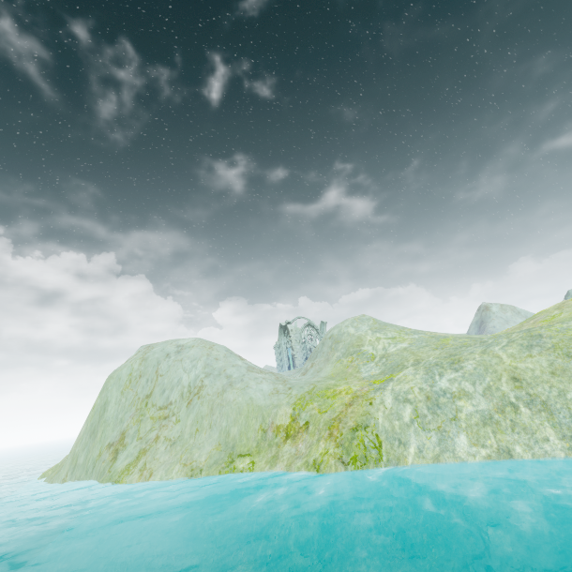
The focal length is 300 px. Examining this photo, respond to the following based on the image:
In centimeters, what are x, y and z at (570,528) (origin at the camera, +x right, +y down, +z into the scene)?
(669, 577, 717)

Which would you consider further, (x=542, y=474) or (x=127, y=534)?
(x=127, y=534)

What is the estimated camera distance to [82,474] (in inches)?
680

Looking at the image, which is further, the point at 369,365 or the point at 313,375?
the point at 313,375

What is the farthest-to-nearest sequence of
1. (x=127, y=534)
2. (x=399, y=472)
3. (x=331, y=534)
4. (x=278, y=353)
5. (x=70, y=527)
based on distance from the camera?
(x=278, y=353) → (x=70, y=527) → (x=127, y=534) → (x=399, y=472) → (x=331, y=534)

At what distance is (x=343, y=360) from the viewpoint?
723 inches

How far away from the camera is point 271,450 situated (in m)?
13.2

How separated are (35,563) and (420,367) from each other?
1769 cm

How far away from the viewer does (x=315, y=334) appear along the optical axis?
4885cm

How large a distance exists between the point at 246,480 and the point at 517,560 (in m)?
8.88

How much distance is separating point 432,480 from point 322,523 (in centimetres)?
369

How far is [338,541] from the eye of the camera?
881 cm

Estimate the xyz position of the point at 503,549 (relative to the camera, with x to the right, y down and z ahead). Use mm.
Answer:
(5223, 6427, 7318)

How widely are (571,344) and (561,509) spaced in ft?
19.3

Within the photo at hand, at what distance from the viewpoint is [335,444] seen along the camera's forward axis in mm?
11444

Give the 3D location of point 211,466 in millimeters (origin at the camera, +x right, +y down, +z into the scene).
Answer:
(-3400, 8289, 13520)

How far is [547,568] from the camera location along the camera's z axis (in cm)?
667

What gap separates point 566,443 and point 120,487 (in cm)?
1754

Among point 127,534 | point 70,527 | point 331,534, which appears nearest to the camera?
point 331,534

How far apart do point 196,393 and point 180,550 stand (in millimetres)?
8241

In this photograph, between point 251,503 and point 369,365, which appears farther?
point 369,365

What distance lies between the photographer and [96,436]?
1843 cm

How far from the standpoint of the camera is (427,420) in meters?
11.0
